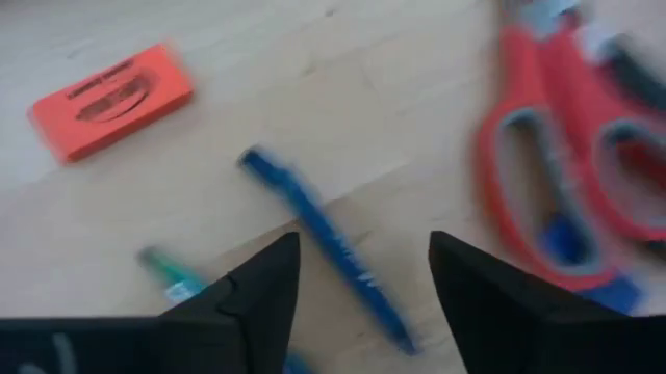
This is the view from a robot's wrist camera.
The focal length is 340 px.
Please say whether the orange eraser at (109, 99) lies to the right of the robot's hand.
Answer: No.
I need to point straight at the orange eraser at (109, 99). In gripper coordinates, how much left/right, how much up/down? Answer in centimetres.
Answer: You'd move 7.9cm left and 4.7cm up.
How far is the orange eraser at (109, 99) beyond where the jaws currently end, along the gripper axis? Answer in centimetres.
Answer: 0.9cm forward.
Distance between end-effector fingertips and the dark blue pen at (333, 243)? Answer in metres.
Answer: I'd put it at 0.011m.
